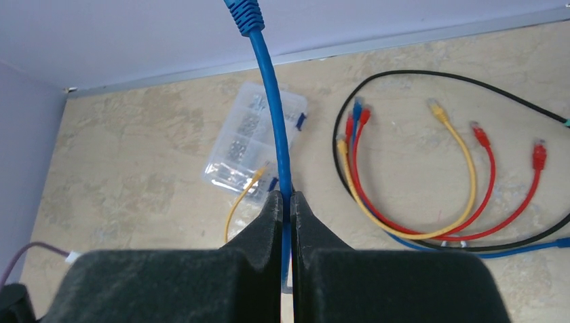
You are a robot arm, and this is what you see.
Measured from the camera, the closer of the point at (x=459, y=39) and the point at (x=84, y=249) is the point at (x=459, y=39).
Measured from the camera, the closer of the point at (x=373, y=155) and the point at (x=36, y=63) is the point at (x=373, y=155).
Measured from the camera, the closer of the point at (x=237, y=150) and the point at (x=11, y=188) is the point at (x=237, y=150).
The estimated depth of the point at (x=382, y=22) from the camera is 49.3 centimeters.
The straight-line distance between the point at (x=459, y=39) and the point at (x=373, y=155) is 24.0 centimeters.
